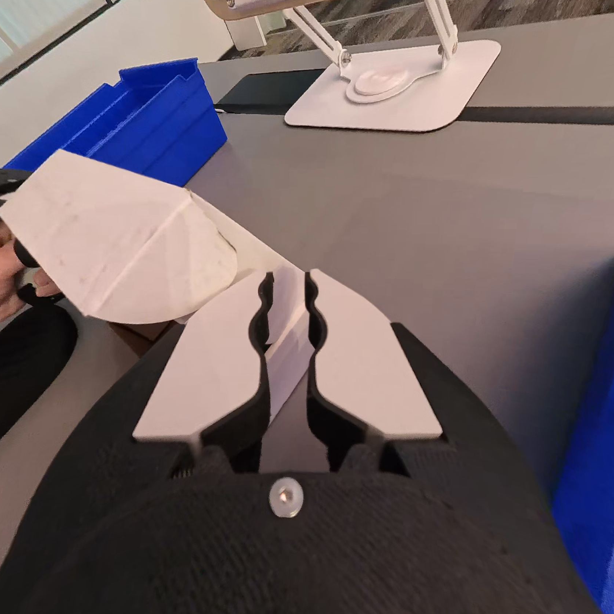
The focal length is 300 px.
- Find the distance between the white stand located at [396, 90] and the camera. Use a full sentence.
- The range from the camera to the white stand located at [396, 90] is 13.3 inches.
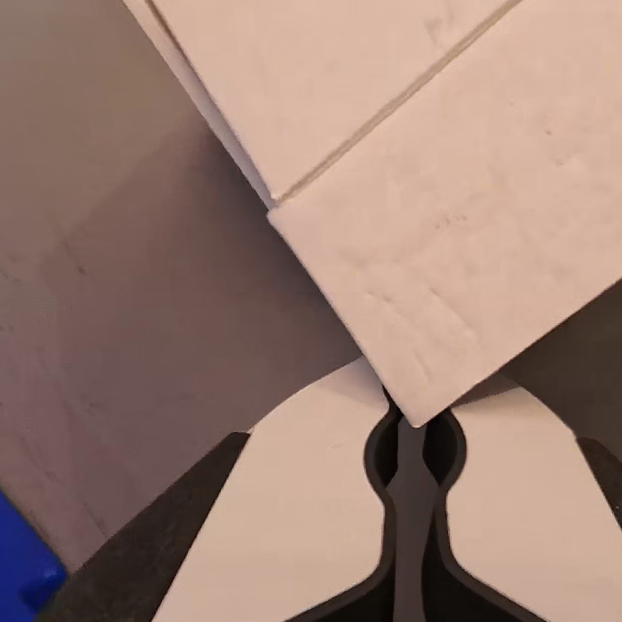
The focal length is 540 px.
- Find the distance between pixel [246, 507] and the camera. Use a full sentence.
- The range from the camera to pixel [246, 507] is 3.2 inches.
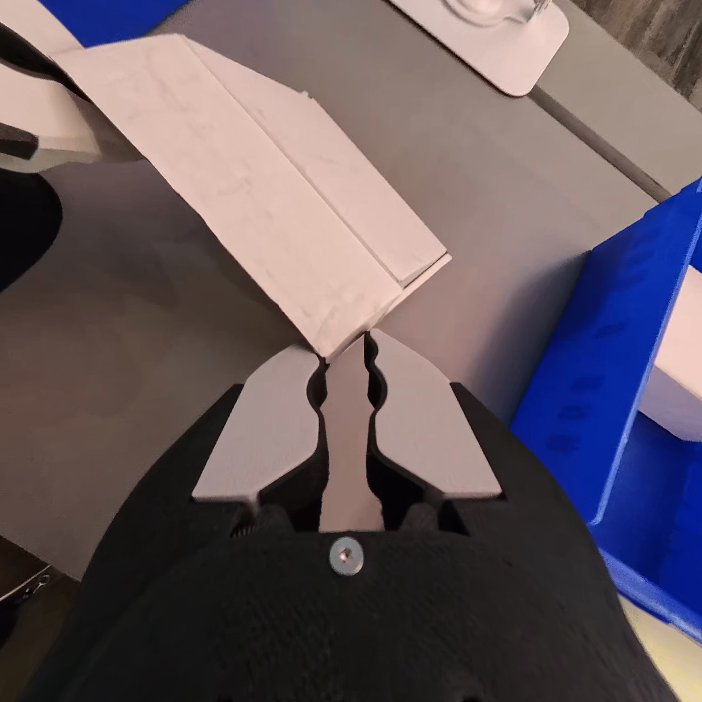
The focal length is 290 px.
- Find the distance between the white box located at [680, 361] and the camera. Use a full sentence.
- The range from the camera to the white box located at [680, 361] is 9.2 inches.
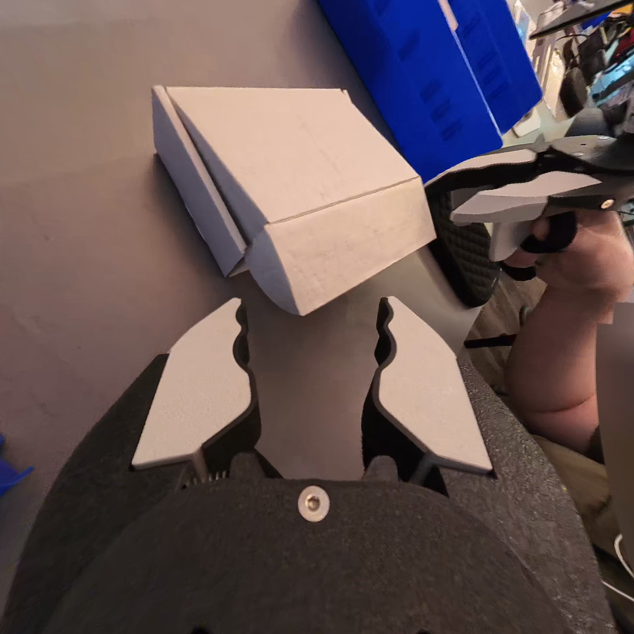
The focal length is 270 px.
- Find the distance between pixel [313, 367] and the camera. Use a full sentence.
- The range from the camera to pixel [313, 367] is 9.4 inches.
